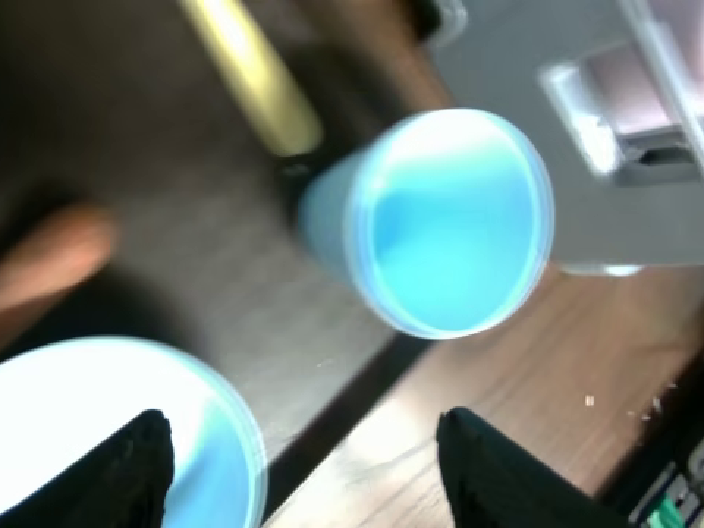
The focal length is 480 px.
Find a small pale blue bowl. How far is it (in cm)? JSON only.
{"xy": [426, 214], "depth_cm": 21.3}
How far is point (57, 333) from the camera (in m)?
0.199
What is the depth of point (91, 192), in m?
0.199
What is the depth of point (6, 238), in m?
0.190
